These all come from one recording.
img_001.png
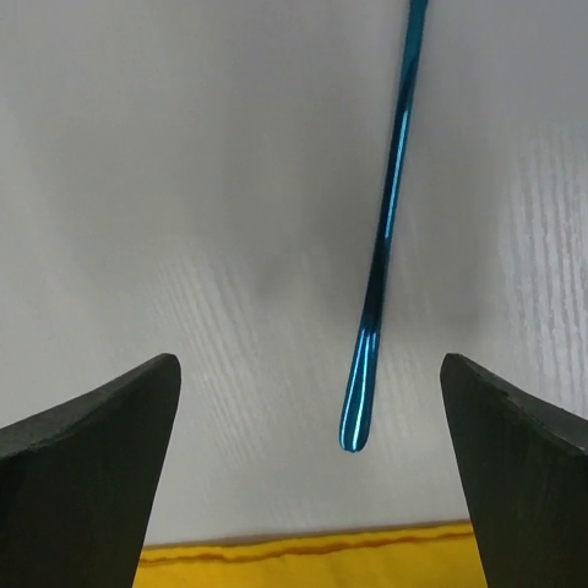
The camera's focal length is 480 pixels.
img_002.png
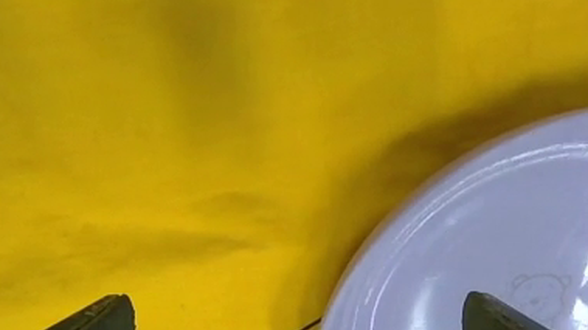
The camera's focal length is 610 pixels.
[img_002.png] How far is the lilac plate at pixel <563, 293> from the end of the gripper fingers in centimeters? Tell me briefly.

My estimate: 15.5 centimetres.

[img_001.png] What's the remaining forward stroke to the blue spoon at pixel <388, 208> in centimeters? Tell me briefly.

Something like 4.2 centimetres.

